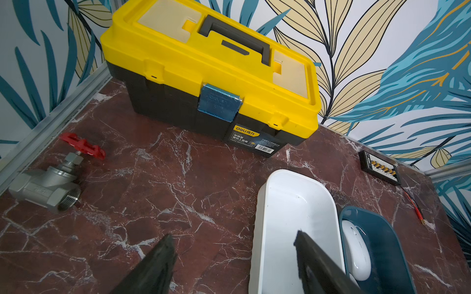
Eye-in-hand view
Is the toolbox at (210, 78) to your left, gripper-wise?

yes

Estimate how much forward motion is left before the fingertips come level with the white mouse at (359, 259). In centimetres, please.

~14.8 centimetres

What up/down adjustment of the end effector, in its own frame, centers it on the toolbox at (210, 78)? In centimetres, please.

up 6.3 centimetres

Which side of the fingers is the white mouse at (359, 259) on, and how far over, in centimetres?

right 26.5 centimetres

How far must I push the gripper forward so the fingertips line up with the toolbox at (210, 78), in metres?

~0.200 metres

